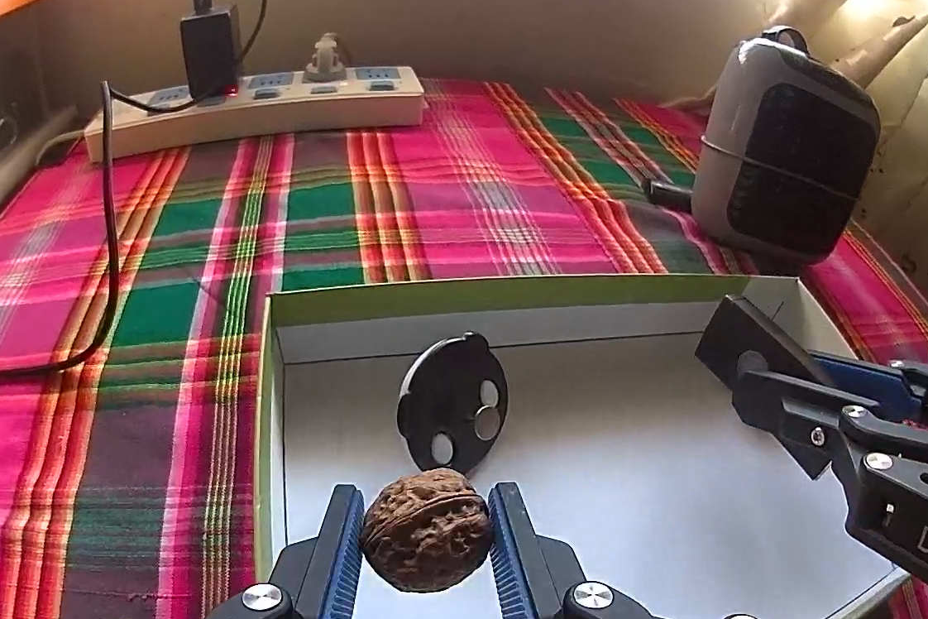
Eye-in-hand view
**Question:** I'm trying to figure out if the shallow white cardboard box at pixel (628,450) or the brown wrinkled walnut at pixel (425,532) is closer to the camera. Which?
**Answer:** The brown wrinkled walnut is nearer the lens.

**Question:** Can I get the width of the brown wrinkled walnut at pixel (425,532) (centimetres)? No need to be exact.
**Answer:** About 3 cm.

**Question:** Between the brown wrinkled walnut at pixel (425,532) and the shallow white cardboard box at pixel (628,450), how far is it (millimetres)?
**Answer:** Approximately 100 mm.

